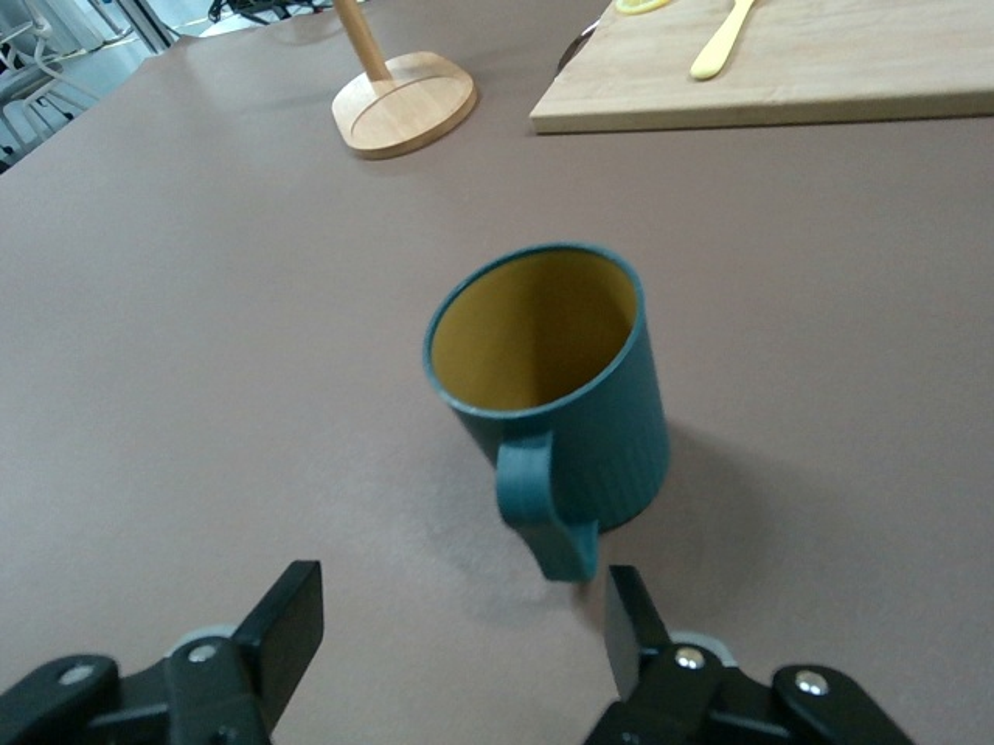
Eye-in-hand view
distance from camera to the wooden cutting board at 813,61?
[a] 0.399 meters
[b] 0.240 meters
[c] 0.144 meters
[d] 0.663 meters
[a] 0.399 meters
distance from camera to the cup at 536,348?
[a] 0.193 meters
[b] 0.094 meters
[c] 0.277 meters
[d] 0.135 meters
[c] 0.277 meters
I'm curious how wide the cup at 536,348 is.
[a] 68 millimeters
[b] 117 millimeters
[a] 68 millimeters
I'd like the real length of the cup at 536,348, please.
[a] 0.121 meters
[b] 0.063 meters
[a] 0.121 meters
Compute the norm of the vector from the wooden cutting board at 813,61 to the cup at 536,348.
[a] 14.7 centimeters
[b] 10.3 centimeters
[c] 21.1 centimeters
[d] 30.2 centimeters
[d] 30.2 centimeters
